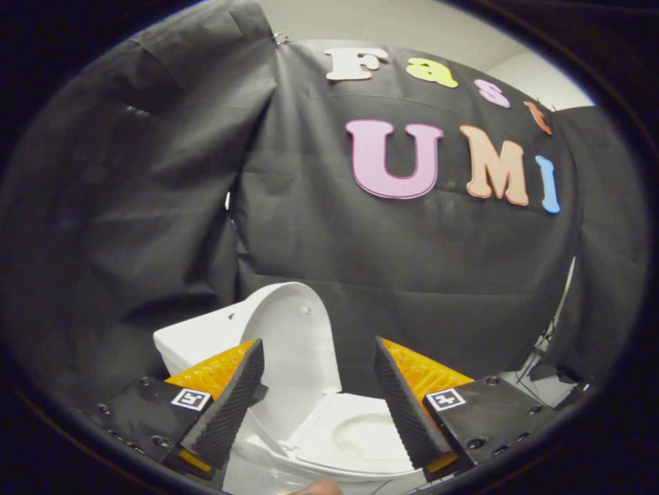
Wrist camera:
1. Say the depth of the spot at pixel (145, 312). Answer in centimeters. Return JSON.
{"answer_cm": 32.0}
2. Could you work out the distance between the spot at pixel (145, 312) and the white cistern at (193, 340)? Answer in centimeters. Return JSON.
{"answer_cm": 17.9}
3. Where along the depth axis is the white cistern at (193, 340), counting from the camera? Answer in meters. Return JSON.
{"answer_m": 0.260}
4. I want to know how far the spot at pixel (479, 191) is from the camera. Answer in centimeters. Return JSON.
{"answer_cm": 60.1}
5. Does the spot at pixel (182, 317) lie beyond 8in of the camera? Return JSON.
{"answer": true}
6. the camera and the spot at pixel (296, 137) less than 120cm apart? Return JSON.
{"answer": true}
